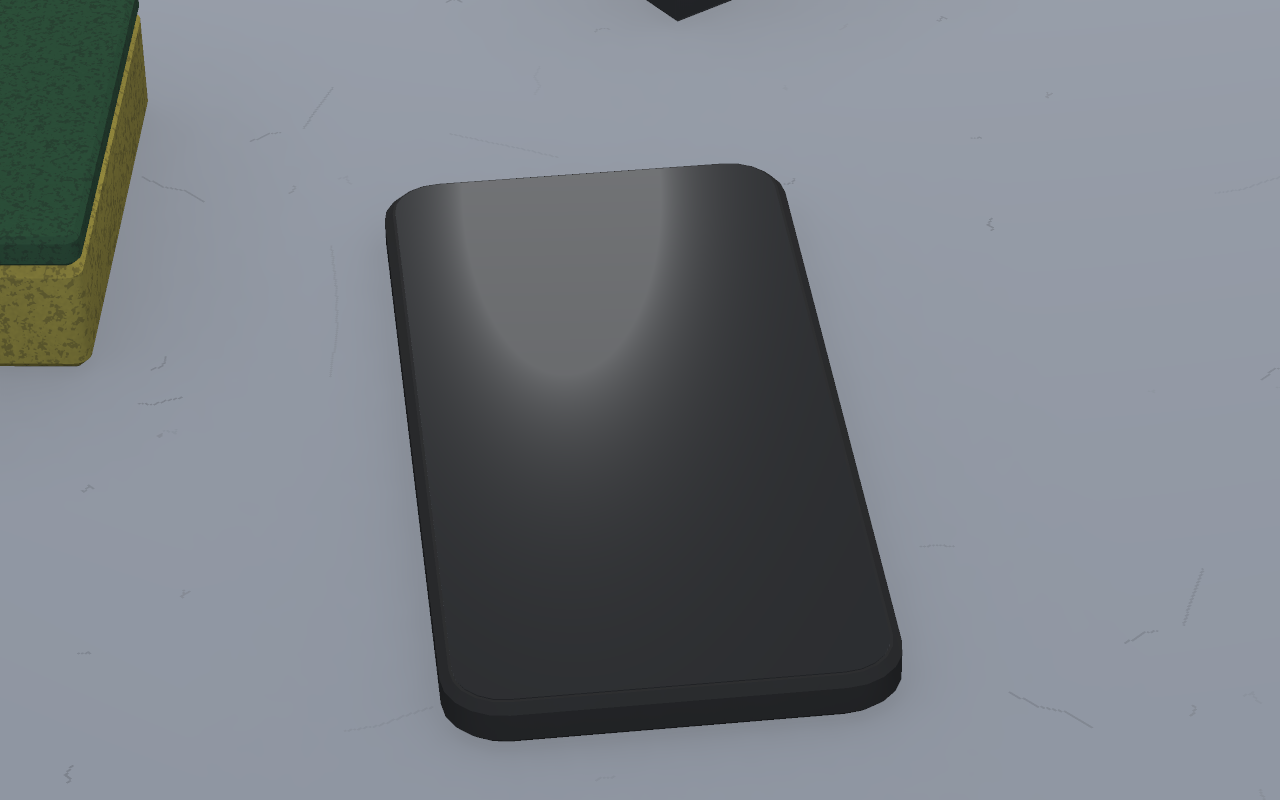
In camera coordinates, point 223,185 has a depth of 80 cm.
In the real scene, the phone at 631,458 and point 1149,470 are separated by 9 cm, point to point.
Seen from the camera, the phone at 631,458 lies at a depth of 71 cm.
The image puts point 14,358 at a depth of 75 cm.
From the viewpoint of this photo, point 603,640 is 68 cm away.
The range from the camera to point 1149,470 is 72 cm.
